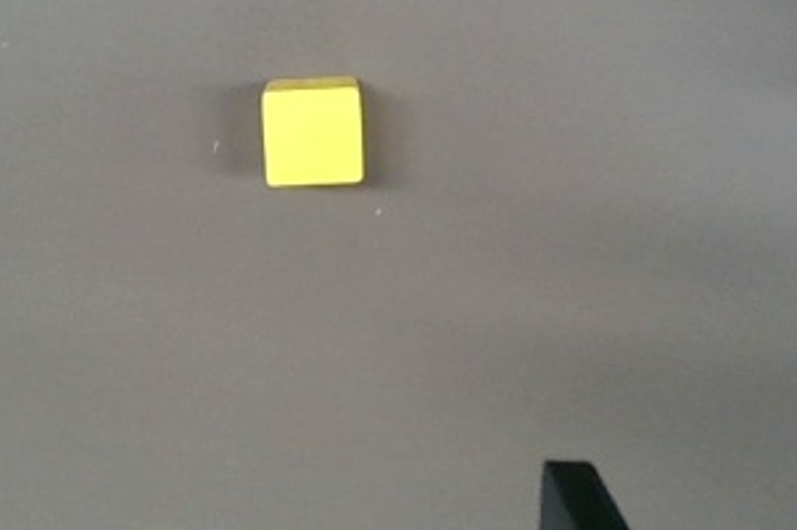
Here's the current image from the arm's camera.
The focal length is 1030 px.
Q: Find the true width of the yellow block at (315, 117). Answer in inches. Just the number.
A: 2
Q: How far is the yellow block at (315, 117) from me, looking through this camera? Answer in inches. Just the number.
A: 20
